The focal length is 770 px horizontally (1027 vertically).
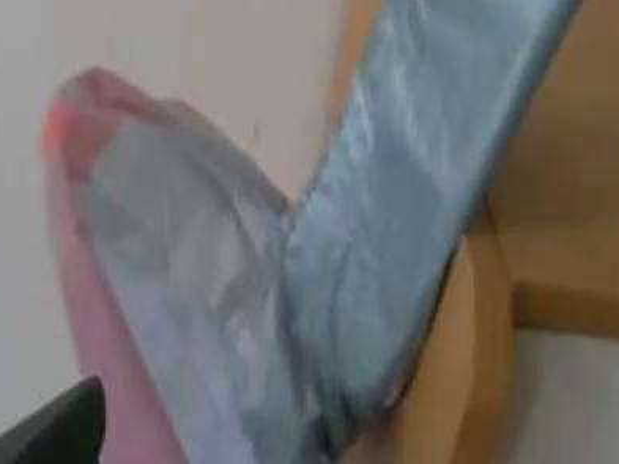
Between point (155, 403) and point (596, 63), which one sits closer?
point (155, 403)

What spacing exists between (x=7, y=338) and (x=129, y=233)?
424mm

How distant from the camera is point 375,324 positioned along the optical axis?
274 millimetres

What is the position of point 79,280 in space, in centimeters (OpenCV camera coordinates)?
(-8.5, 1.4, 29.0)

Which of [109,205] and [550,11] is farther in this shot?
[109,205]

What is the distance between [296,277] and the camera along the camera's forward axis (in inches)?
11.42

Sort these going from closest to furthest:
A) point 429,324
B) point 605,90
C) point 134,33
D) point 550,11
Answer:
point 550,11 < point 429,324 < point 605,90 < point 134,33

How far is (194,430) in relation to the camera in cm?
28.1

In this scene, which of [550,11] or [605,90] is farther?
[605,90]

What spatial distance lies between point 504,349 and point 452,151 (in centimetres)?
5.0

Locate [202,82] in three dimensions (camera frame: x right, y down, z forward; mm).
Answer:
(-79, -83, 584)

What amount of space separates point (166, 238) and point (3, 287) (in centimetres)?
40.3

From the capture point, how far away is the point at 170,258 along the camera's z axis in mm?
292

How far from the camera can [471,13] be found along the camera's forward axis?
0.760ft

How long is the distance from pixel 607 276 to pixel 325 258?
10.0 centimetres

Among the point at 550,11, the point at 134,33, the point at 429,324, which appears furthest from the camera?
the point at 134,33

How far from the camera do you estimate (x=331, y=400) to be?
289 millimetres

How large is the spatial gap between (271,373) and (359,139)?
7.3cm

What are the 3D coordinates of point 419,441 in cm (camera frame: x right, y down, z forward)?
(4.1, 5.8, 27.7)

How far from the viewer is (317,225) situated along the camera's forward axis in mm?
282

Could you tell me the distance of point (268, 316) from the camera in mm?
288

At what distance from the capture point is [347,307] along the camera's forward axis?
0.916ft
